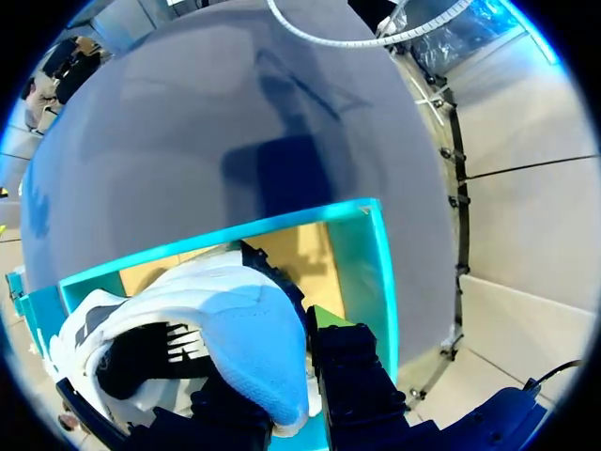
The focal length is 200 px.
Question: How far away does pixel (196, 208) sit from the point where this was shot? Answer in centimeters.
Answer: About 25 cm.

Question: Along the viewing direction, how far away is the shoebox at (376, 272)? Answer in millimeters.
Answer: About 139 mm.

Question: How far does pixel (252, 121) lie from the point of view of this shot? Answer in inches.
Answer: About 10 in.

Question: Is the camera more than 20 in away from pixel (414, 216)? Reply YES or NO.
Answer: NO.

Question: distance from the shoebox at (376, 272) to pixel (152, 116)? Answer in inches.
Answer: About 16 in.

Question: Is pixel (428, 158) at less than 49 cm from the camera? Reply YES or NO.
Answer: YES.

